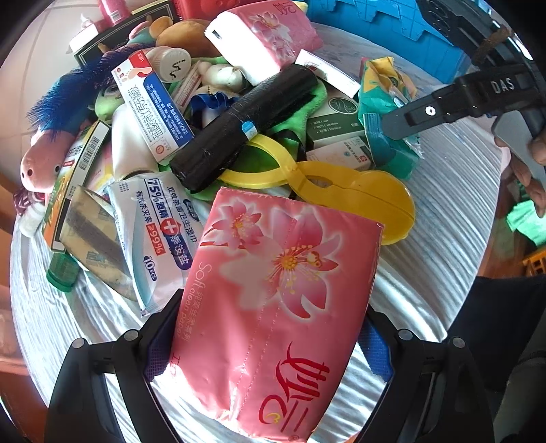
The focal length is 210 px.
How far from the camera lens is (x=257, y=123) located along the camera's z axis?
14.5cm

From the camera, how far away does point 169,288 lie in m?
0.116

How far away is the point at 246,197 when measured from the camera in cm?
9.8

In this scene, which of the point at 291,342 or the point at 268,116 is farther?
the point at 268,116

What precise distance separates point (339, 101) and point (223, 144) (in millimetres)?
119

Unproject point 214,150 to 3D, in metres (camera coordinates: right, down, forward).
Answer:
(-0.040, -0.061, 0.143)

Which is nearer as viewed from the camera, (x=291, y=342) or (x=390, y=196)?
(x=291, y=342)

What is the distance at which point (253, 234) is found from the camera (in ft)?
0.297

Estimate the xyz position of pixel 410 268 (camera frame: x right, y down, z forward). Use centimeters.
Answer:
(11.8, 2.9, 14.7)

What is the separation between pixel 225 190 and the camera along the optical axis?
0.101 meters

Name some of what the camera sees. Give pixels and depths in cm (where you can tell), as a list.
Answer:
- blue container (375,20)
- black roll (238,125): 14.2 cm
- wipes pack (153,238): 12.1 cm
- pink flowered tissue pack (273,300): 7.9 cm

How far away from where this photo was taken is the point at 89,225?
0.360 ft

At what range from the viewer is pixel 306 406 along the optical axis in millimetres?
61

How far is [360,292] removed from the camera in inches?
3.00

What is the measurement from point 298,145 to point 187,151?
0.085m

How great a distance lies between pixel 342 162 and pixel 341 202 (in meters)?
0.043
